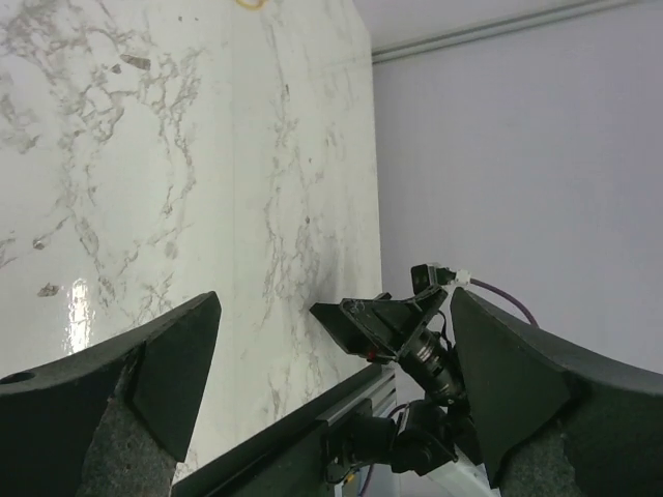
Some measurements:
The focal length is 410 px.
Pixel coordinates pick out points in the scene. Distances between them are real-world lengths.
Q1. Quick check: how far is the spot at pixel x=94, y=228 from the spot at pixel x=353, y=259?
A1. ~48.1 centimetres

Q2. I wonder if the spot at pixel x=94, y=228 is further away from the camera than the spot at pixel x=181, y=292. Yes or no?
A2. no

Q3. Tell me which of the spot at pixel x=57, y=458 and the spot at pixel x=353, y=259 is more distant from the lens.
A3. the spot at pixel x=353, y=259

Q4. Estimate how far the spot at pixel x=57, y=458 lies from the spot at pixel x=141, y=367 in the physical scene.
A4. ~2.7 centimetres

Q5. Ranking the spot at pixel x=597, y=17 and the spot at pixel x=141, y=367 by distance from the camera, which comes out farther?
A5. the spot at pixel x=597, y=17

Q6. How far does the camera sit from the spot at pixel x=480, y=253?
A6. ~84.6 centimetres

